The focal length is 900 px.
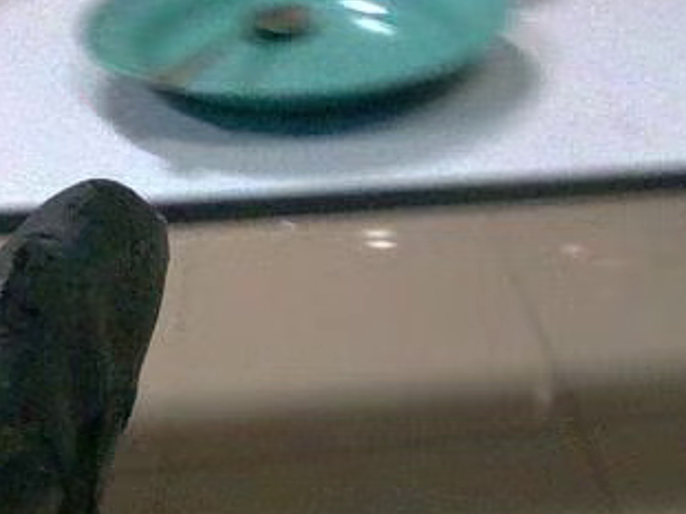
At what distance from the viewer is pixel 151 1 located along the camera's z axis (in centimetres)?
48.4

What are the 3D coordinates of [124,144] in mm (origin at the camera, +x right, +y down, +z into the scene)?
(-97, -51, 404)

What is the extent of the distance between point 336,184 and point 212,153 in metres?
0.061

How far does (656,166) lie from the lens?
1.216 ft

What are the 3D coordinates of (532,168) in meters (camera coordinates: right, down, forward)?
(0.080, -0.037, 0.373)

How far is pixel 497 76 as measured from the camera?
0.444m

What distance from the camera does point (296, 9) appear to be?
0.501m

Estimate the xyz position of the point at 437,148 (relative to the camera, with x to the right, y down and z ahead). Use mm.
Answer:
(42, -48, 390)

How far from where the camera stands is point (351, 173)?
1.233 ft

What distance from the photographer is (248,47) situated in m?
0.471

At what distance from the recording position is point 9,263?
7.8cm

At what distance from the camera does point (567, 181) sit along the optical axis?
0.368 m

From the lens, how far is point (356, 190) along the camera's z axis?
36.5 centimetres
